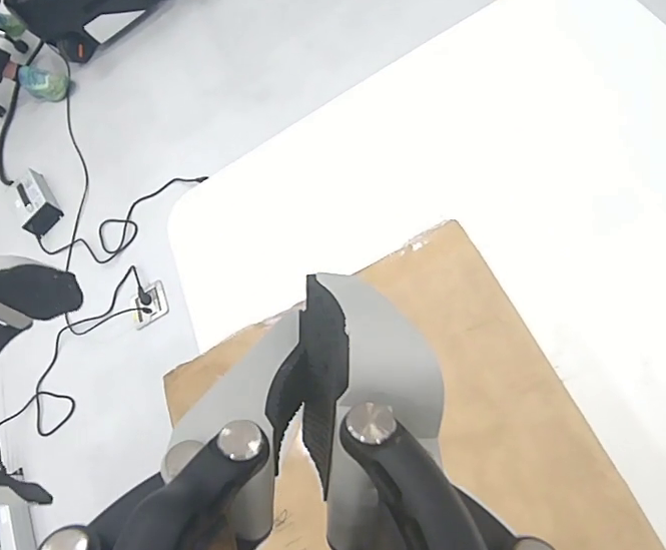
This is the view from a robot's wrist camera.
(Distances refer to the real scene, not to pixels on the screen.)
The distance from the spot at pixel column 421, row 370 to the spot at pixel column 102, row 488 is 53.4 inches.
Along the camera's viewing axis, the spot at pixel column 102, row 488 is 46.4 inches out.
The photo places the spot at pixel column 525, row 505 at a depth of 9.3 inches.
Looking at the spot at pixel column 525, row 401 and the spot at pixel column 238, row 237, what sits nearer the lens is the spot at pixel column 525, row 401.
